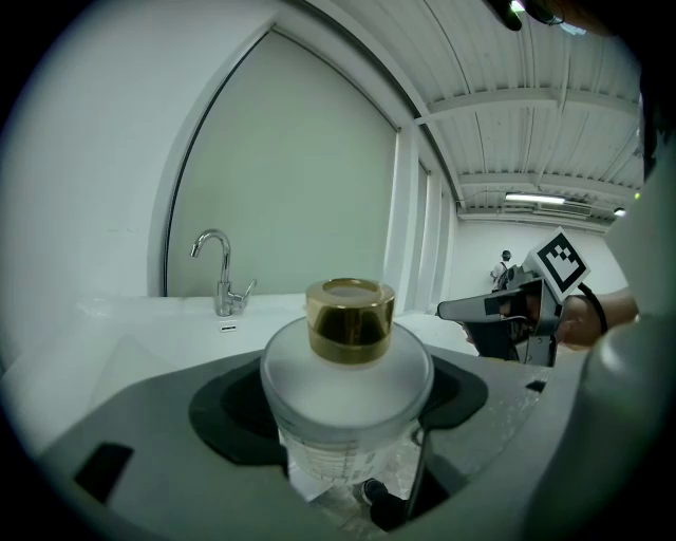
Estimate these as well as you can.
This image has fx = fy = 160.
**State how much farther from the camera the spot at pixel (x=412, y=299) is than the spot at pixel (x=331, y=168). I need it in millimeters.**
1362 mm

**State how much farther from the camera the spot at pixel (x=448, y=230) is than the spot at pixel (x=247, y=273). I need it in millimeters.**
2060 mm

**State how much farther from the camera the spot at pixel (x=273, y=172) is than the spot at pixel (x=221, y=212). I need it in millimeters.**
124 mm

**Compute the depth of the spot at pixel (x=455, y=224) in camera coordinates. I need it in millimeters.**
3329 mm

